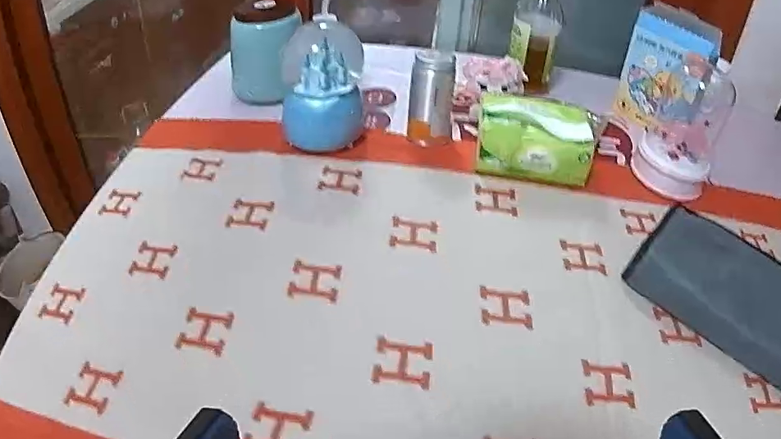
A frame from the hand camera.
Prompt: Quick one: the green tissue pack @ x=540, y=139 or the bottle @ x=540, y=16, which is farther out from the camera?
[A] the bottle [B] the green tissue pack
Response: A

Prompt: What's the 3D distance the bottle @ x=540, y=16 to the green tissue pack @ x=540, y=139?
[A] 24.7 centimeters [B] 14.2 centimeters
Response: A

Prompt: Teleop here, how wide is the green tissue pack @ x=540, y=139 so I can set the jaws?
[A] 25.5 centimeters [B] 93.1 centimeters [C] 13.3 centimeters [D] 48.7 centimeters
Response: C

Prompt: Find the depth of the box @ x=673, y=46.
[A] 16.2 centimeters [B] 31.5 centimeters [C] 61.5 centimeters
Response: C

